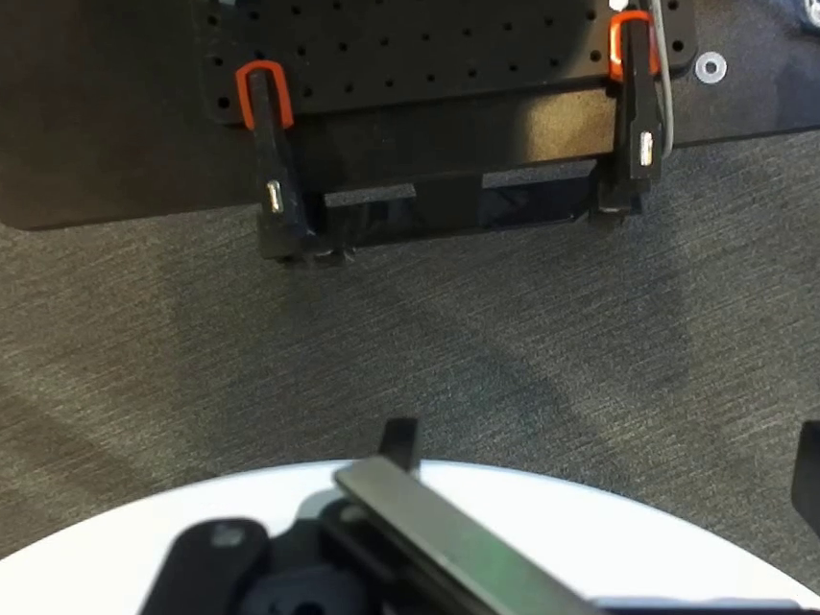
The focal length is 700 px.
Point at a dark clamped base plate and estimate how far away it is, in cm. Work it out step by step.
Location: (371, 50)
Opposite edges: (197, 59), (606, 59)
Size in pixels = 606 - 197 = 409 px
Real size: about 24.5 cm
Distance = focal length * real size / size in pixels = 700 * 24.5 / 409 = 41.9 cm
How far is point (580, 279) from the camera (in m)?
1.047
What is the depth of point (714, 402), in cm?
103.7
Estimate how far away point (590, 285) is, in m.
1.046
